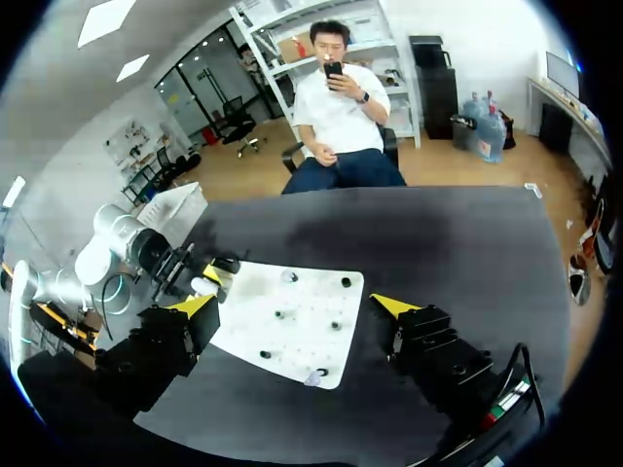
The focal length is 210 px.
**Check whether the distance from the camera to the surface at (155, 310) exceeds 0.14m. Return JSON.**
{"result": false}

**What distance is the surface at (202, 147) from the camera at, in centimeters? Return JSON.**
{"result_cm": 440.1}

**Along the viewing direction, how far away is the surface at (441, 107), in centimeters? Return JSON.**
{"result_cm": 128.1}

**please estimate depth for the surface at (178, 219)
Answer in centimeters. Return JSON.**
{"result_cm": 49.4}

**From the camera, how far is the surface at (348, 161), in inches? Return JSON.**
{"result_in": 33.6}

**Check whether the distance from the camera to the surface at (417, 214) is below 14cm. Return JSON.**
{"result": false}

